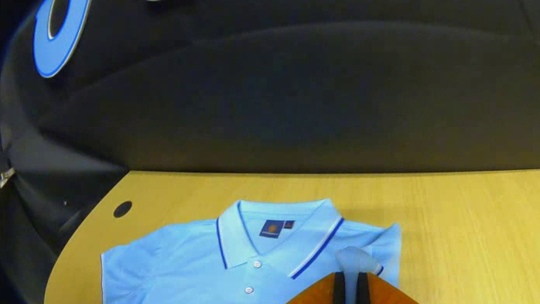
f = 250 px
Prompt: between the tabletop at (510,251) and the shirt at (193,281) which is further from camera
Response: The shirt.

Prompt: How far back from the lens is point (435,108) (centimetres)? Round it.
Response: 22 centimetres.

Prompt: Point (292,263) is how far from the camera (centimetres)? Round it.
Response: 25 centimetres.

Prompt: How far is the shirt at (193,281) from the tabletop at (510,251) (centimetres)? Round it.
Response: 38 centimetres.

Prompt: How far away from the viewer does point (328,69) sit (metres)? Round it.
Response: 0.22 metres.

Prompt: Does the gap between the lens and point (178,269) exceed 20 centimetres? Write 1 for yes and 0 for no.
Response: 1

